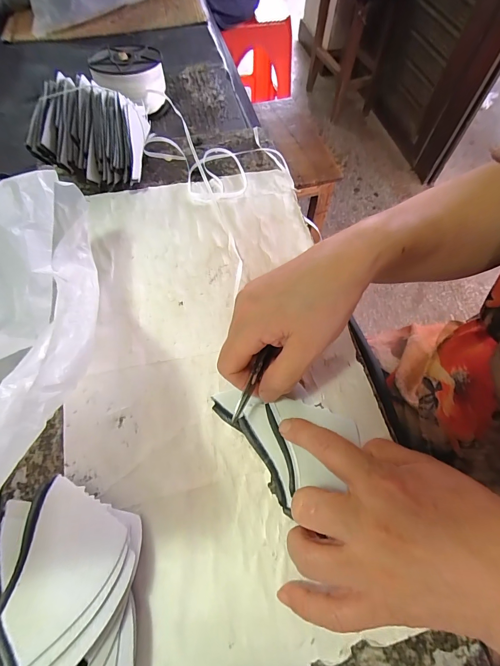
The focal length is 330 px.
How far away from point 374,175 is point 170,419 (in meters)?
1.636

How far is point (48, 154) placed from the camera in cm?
36.0

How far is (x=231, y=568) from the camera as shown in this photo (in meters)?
0.223

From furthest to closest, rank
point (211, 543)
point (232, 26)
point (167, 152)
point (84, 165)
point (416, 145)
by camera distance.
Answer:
point (416, 145) → point (232, 26) → point (167, 152) → point (84, 165) → point (211, 543)

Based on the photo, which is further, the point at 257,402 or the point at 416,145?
the point at 416,145

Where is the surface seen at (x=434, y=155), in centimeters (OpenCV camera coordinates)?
(78.1, -75.4, 140.9)

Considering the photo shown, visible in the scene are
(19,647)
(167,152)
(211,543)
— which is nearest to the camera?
(19,647)

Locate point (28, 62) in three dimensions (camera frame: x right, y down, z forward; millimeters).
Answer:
(-375, -459, 563)

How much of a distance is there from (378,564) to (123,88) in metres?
0.555

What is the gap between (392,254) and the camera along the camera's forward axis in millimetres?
227

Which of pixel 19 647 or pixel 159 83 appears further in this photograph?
pixel 159 83

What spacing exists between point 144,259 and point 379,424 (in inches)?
10.67

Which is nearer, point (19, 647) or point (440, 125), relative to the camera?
point (19, 647)

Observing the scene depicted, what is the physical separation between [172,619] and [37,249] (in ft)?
0.835

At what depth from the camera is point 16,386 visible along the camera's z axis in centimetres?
13.0

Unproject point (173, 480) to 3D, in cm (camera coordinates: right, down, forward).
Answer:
(-5.7, 10.9, 24.6)

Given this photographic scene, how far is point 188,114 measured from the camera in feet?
1.564

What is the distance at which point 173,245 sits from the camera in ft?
1.150

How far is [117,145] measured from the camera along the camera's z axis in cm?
34.8

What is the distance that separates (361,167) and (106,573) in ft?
5.821

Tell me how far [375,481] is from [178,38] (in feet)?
2.567

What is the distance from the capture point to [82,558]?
0.645ft

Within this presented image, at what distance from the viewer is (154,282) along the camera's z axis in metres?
0.331
